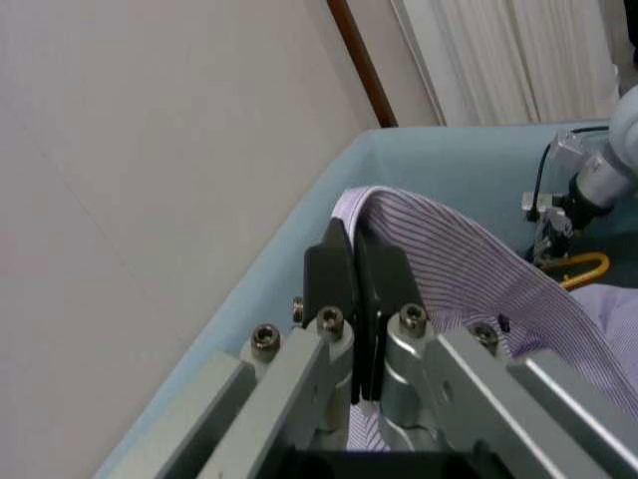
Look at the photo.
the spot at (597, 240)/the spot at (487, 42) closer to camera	The spot at (597, 240)
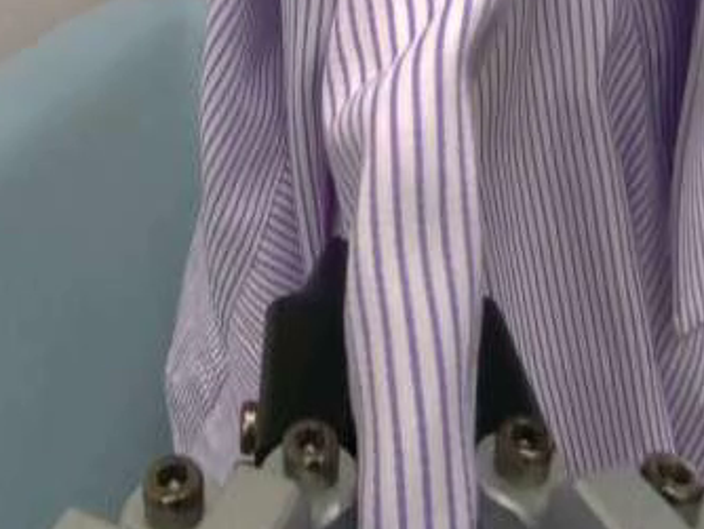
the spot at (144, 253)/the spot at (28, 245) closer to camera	The spot at (28, 245)
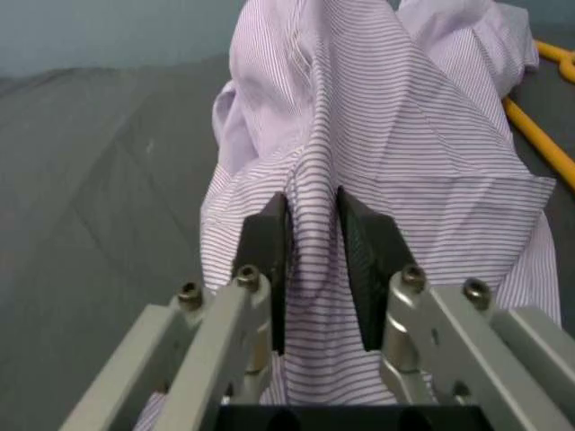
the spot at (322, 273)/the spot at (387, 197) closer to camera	The spot at (322, 273)
